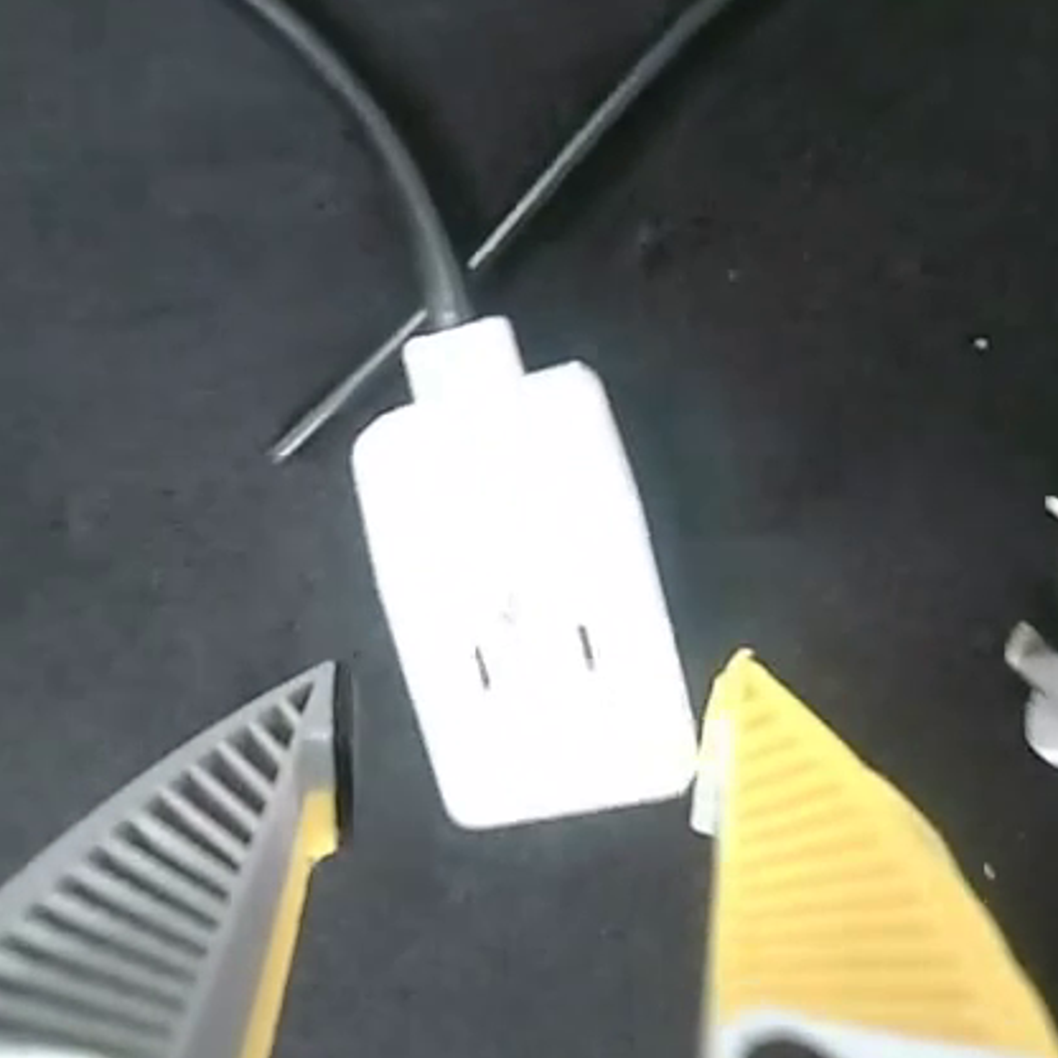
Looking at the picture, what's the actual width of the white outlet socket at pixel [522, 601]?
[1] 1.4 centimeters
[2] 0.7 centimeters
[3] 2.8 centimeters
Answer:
[3] 2.8 centimeters
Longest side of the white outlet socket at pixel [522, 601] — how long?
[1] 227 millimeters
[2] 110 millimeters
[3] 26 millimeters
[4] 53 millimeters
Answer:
[4] 53 millimeters
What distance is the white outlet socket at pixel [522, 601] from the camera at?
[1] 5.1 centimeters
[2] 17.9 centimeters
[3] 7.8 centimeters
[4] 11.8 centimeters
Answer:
[4] 11.8 centimeters
